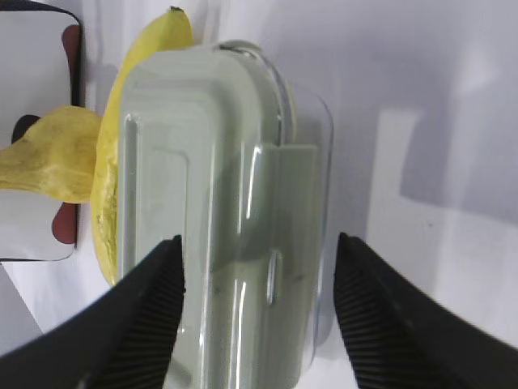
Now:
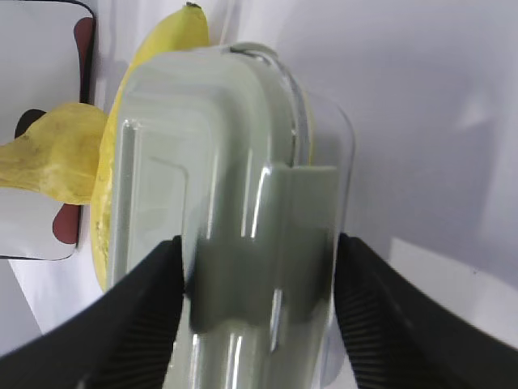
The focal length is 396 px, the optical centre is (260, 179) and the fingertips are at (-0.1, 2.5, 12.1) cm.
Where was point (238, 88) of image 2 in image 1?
[230, 81]
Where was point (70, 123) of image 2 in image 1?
[65, 125]
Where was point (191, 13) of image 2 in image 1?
[175, 16]
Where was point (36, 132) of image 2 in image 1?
[35, 135]
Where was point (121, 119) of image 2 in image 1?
[123, 114]
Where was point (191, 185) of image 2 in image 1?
[192, 168]
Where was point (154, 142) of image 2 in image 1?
[156, 132]
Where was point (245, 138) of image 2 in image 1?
[238, 123]
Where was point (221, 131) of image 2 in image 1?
[217, 119]
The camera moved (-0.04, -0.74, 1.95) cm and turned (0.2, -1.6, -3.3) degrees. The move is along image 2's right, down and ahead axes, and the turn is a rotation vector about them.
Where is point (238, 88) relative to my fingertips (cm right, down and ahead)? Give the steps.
Match in image 1: (230, 81)
Lens distortion: small
Without the rotation = (230, 81) rotated by (-0.2, 1.6, 3.3) degrees = (247, 81)
Disparity in x = 247 - 238 = 9 px, too small to triangulate
Depth: about 10.8 cm
Right of the camera = (x - centre x) * depth / focal length = (238 - 260) * 10.8 / 396 = -0.6 cm
Down from the camera = (y - centre y) * depth / focal length = (88 - 179) * 10.8 / 396 = -2.5 cm
From the fingertips = (right, down, depth) - fingertips = (-0.6, -2.5, 10.8) - (-0.1, 2.5, 12.1) = (-0.5, -5.0, -1.3) cm
Between the fingers? no
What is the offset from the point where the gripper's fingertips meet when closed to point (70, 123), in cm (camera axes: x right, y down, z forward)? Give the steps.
Match in image 1: (65, 125)
Lens distortion: small
Without the rotation = (65, 125) rotated by (-0.2, 1.6, 3.3) degrees = (82, 116)
Disparity in x = 82 - 70 = 12 px
Pixels from centre = 82 - 260 = -178 px
Depth = (focal length * move right - pixels from centre * move ahead) / disparity = (396 * (-0.04) - (-178) * 1.95) / 12 = (-15.84 - (-347.1)) / 12 = 331.26 / 12 = 27.6 cm
Right of the camera = (x - centre x) * depth / focal length = (70 - 260) * 27.6 / 396 = -13.2 cm
Down from the camera = (y - centre y) * depth / focal length = (123 - 179) * 27.6 / 396 = -3.9 cm
From the fingertips = (right, down, depth) - fingertips = (-13.2, -3.9, 27.6) - (-0.1, 2.5, 12.1) = (-13.1, -6.4, 15.5) cm
Between the fingers? no
